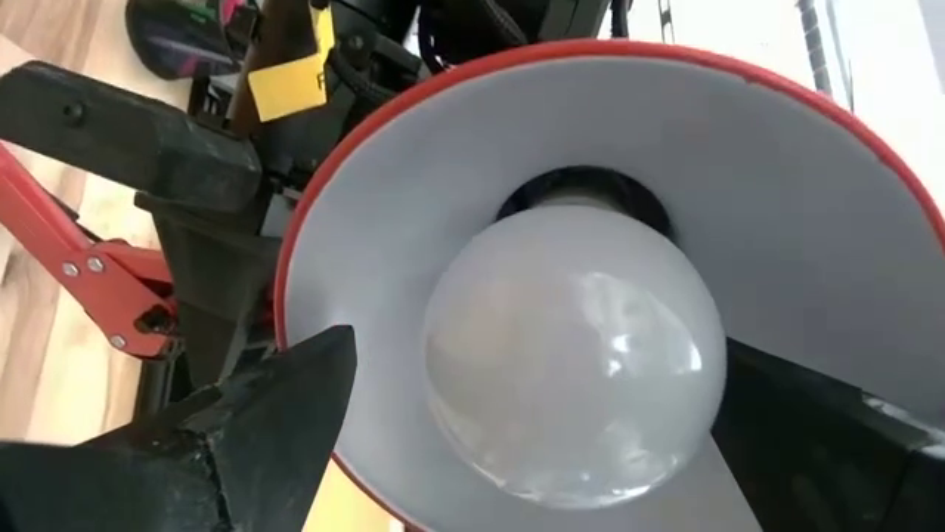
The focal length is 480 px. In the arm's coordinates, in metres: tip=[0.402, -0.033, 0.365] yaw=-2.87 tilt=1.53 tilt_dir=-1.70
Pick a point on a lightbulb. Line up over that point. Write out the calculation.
Lightbulb: at (576, 337)
Where the gripper would land: (524, 349)
Gap right in the picture ~ -0.026 m (as if seen from straight overhead; perspective puts the point's pixel right of the landing spot)
Gap up in the picture ~ -0.018 m (as if seen from straight overhead; perspective puts the point's pixel above the landing spot)
Picture right, in the arm's axes = (cos(yaw), sin(yaw)) = (cos(-2.87), sin(-2.87)) = (-0.963, -0.268)
Picture up, in the arm's axes = (-sin(yaw), cos(yaw)) = (0.268, -0.963)
Move = gap right * picture right + gap up * picture up = -0.026 * (-0.963, -0.268) + (-0.018) * (0.268, -0.963) = (0.020, 0.024) m
New position = tip + move = (0.402, -0.033) + (0.020, 0.024) = (0.422, -0.009) m
Distance to move = sqrt(0.020**2 + 0.024**2) = 0.031 m
Lined up before the move (within 0.02 m)? 0.031 >= 0.02, so no
